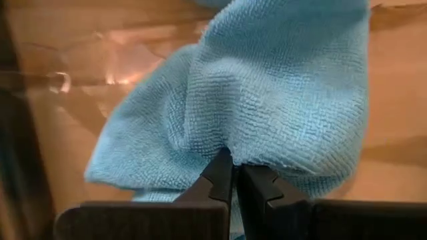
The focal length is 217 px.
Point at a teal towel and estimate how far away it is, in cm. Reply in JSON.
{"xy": [267, 86], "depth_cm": 9.7}
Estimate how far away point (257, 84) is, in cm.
9.6
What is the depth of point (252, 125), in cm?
8.9
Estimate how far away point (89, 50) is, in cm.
15.9
